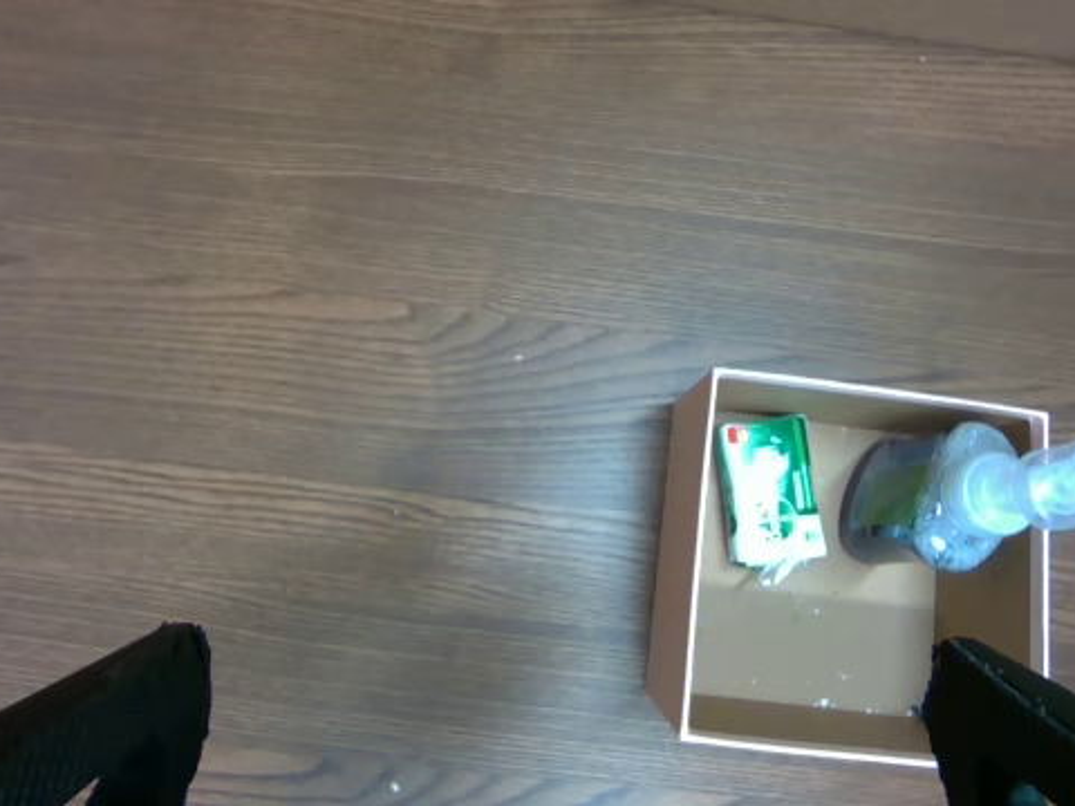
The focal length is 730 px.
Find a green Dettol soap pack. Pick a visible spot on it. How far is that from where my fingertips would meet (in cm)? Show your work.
Where the fingertips would meet: pixel (570, 663), depth ≈ 9.5 cm
Green Dettol soap pack: pixel (764, 455), depth ≈ 44.6 cm
Forward = object depth - fingertip depth = 44.6 - 9.5 = 35.1 cm
Right of the fingertips ≈ 11.6 cm
Down from the fingertips ≈ -0.3 cm
Straight-line distance = √(forward² + right² + down²) = √(35.1² + 11.6² + (-0.3)²) = 37.0 cm
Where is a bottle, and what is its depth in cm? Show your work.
Position in the image: (943, 495)
Opposite edges: (984, 424), (984, 558)
Apparent size = 558 - 424 = 134 px
Real size ≈ 7.0 cm
Distance from the camera = focal length · real size / apparent size = 730 · 7.0 / 134 = 38.1 cm
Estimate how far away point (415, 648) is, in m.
0.441
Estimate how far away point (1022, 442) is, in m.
0.399
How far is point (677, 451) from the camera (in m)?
0.448
